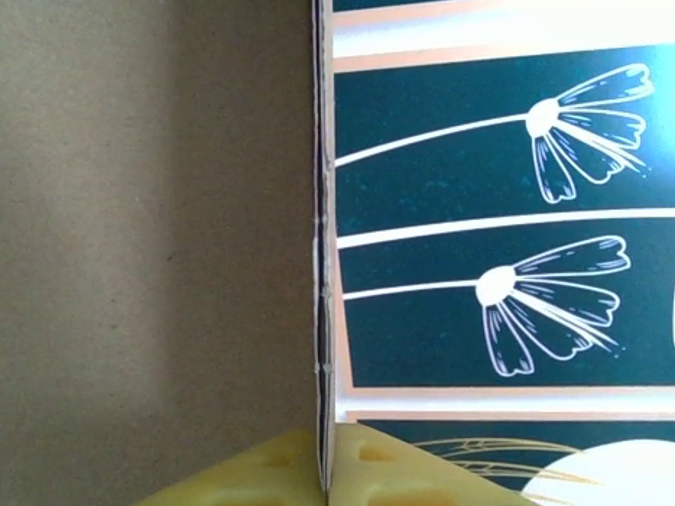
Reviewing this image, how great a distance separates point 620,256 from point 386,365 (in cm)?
22.8

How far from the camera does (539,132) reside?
0.438 m

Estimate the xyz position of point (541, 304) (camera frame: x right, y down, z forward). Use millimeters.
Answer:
(179, 45, 510)

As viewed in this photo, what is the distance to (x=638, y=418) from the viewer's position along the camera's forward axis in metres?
0.560

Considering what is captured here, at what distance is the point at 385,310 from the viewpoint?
0.527 m

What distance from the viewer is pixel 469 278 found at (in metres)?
0.504

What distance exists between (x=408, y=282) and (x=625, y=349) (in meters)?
0.205

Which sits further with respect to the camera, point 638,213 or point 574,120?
point 638,213

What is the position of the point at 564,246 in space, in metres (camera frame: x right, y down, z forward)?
(0.188, -0.006, 0.481)

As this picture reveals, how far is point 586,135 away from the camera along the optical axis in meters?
0.436

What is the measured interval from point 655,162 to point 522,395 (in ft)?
0.807

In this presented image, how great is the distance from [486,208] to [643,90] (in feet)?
0.456

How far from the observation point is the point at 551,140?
440 millimetres

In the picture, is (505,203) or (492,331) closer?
(505,203)

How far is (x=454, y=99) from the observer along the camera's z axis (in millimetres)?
432

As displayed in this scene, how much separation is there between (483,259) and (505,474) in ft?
0.869

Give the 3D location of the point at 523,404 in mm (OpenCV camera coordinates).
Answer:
(181, 147, 566)

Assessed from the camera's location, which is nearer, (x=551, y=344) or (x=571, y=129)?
(x=571, y=129)

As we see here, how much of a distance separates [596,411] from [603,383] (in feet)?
0.112

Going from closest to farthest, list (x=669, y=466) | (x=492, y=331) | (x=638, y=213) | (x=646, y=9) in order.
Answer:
(x=646, y=9) < (x=638, y=213) < (x=492, y=331) < (x=669, y=466)

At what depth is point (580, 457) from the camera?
23.28 inches

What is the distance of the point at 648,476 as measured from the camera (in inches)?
23.41

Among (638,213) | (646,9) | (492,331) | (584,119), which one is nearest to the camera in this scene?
(646,9)
